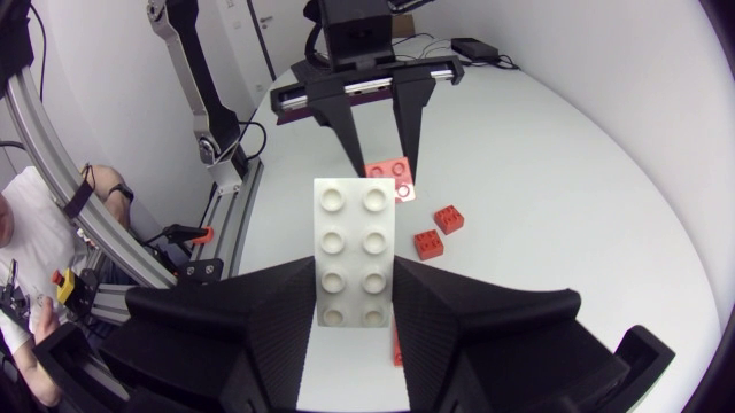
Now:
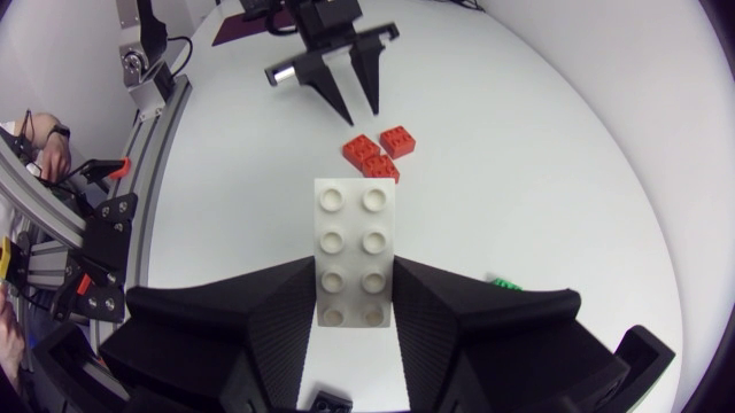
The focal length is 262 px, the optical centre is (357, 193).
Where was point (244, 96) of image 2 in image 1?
[313, 178]
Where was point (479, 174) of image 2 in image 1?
[519, 241]
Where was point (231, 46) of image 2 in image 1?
[295, 126]
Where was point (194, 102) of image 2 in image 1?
[267, 178]
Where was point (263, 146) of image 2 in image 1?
hidden
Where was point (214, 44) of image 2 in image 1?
[278, 123]
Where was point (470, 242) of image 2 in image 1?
hidden
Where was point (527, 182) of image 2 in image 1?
[563, 242]
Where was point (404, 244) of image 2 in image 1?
hidden
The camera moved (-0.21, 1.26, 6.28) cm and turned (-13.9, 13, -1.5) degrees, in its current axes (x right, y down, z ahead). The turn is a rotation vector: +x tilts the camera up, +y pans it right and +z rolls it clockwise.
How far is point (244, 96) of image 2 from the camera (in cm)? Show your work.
In image 1: (313, 178)
Lens distortion: too large to triangulate
Depth: about 38.4 cm
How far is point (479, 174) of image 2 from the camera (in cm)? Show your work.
In image 1: (519, 241)
Lens distortion: too large to triangulate
Depth: about 30.2 cm
